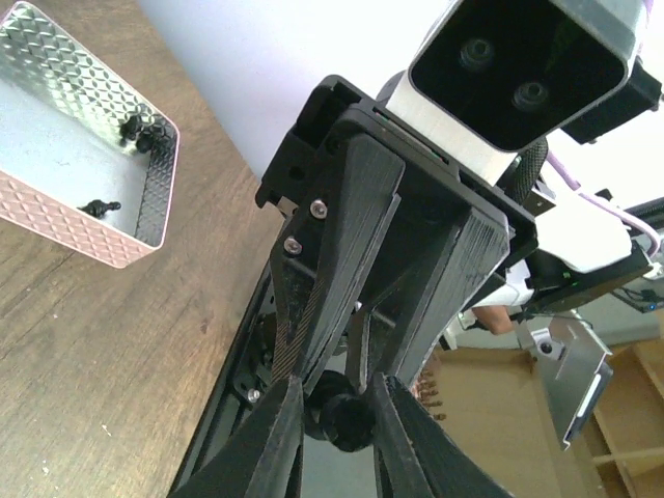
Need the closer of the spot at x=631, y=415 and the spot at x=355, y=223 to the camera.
spot at x=355, y=223
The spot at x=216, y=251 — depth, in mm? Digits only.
527
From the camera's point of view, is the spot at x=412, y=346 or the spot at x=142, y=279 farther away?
spot at x=142, y=279
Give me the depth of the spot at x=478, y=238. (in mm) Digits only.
131
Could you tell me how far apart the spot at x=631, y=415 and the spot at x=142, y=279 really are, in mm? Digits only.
2844
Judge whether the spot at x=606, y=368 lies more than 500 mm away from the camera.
Yep
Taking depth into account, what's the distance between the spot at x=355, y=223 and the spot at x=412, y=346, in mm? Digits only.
38
